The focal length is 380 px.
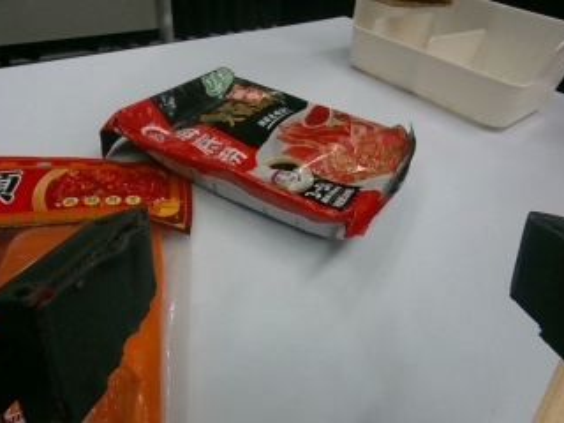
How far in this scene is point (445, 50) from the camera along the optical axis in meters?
0.42

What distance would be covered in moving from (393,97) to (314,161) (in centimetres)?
22.6

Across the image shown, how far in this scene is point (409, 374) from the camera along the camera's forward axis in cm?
17.5

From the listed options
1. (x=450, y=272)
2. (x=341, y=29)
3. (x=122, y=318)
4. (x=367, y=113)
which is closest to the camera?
(x=122, y=318)

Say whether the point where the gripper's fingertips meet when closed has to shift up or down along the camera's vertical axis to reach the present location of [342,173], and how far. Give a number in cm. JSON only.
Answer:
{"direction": "up", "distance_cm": 3.2}

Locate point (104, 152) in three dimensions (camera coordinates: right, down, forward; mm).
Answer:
(-127, -42, 279)

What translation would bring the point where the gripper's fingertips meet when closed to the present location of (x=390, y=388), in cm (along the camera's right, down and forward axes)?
(3.4, 7.2, 5.6)

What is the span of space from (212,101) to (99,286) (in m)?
0.29

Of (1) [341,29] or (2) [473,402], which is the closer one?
(2) [473,402]

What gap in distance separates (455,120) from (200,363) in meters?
0.35

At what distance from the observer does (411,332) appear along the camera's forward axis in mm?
193

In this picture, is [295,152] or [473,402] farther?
[295,152]

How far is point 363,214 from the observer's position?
20.9 centimetres

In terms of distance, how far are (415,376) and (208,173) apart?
16.4 cm

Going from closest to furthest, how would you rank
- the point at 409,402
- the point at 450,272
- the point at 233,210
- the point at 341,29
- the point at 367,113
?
the point at 409,402, the point at 450,272, the point at 233,210, the point at 367,113, the point at 341,29

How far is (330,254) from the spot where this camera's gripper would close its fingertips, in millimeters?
119

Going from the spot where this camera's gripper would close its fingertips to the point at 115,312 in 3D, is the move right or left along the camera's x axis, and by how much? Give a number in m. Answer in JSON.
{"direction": "left", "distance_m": 0.046}

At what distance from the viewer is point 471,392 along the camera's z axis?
6.70 inches

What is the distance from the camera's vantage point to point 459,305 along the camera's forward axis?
0.21m

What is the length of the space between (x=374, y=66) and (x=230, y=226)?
12.42 inches

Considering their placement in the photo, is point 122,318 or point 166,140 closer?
point 122,318

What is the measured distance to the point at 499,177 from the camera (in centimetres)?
31.8

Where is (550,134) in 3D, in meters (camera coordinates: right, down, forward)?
(0.285, -0.081, 0.391)

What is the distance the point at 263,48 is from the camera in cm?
51.2

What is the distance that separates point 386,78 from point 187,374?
40.0 centimetres

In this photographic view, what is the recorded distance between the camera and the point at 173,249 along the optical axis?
22.1 cm

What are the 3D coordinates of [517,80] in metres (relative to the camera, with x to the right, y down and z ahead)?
(0.286, -0.160, 0.451)
